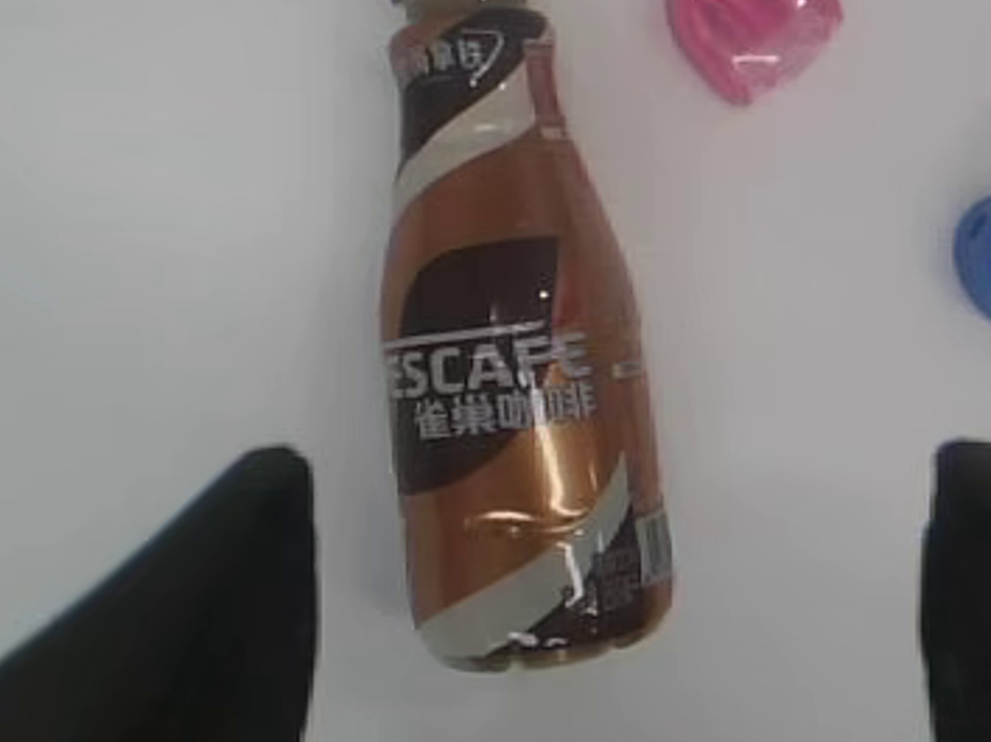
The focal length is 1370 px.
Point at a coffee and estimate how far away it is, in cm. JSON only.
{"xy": [516, 399], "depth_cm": 27.9}
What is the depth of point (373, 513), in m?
0.329
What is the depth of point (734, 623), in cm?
34.1
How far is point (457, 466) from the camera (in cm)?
28.1
